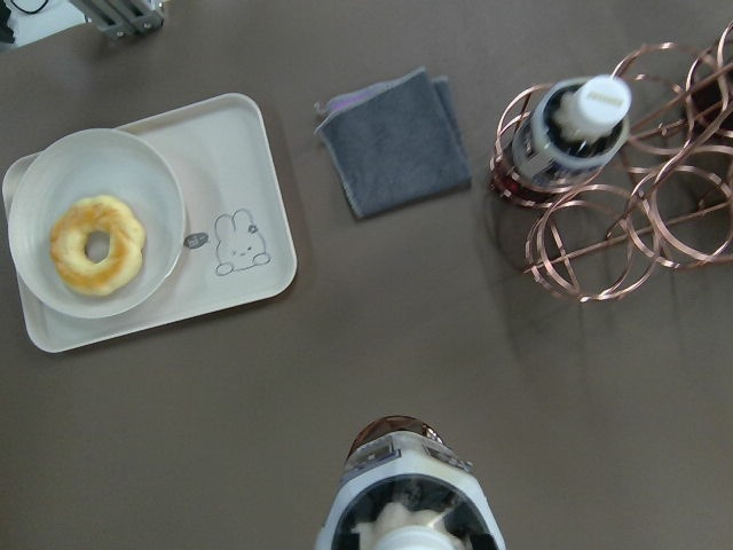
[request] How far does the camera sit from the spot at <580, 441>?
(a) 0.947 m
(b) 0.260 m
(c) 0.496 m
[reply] (c)
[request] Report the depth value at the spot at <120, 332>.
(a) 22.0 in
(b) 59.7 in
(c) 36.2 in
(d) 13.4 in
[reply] (a)
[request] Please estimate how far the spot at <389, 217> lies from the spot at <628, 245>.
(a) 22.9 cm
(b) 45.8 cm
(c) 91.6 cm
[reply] (a)
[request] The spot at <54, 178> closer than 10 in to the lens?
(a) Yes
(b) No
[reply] (b)
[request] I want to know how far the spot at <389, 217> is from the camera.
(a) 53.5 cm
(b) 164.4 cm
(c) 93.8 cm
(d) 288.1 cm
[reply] (a)
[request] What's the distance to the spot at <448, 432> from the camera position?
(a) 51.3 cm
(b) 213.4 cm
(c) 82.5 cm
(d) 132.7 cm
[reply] (a)
